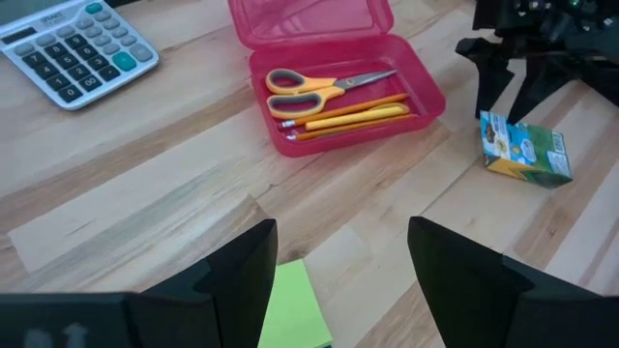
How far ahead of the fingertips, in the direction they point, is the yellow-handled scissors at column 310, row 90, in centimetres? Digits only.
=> 30.9
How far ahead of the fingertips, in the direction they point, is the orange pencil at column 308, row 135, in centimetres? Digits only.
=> 26.2
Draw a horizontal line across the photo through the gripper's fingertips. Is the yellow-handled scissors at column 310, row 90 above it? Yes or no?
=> yes
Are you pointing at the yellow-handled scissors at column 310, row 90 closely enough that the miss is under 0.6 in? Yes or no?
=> no
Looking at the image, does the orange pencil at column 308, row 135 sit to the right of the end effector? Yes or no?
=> no
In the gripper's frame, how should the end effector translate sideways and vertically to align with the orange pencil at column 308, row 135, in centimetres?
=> left 1.6, down 2.3
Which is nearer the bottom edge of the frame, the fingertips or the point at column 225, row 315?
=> the point at column 225, row 315
